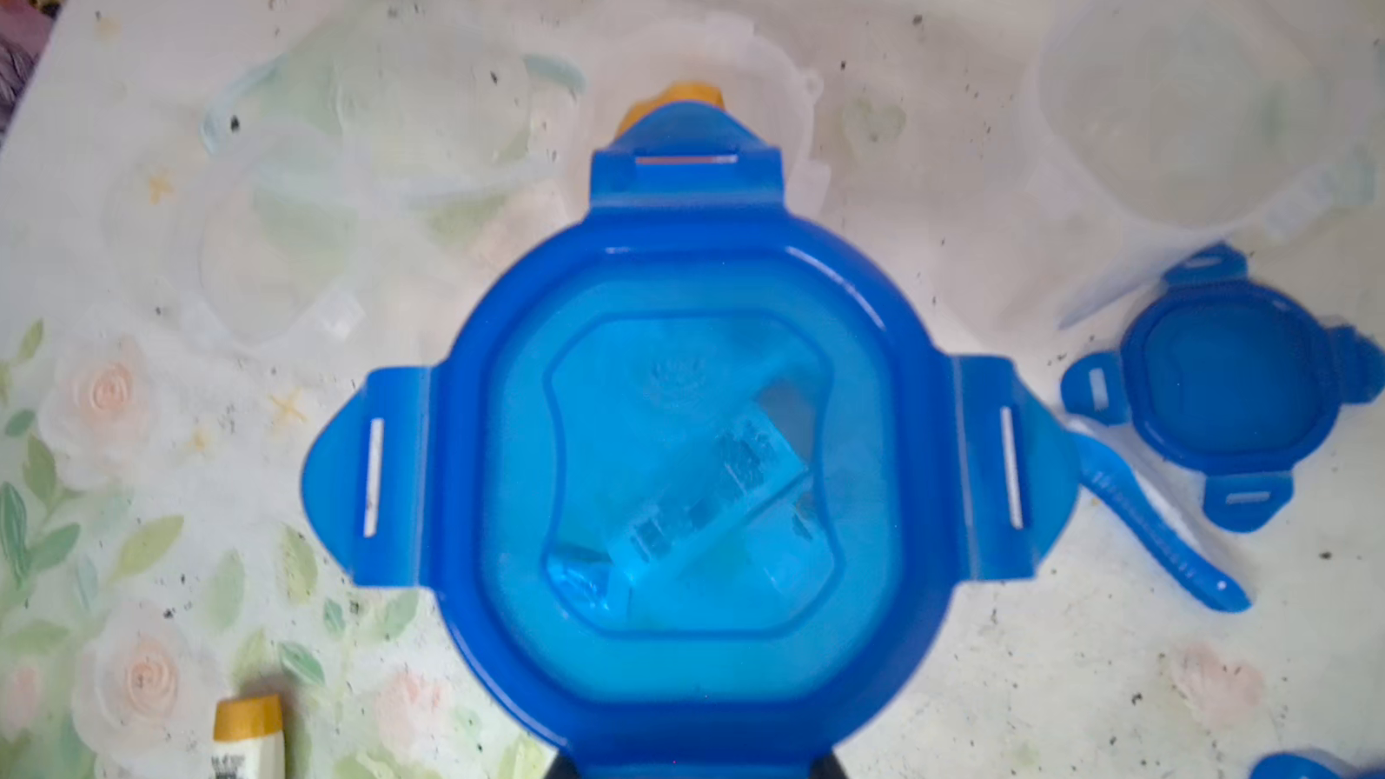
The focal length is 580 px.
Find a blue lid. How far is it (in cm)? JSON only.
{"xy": [1229, 376], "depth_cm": 26.3}
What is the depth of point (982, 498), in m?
0.09
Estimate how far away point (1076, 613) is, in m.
0.27
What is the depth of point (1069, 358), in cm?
28.2
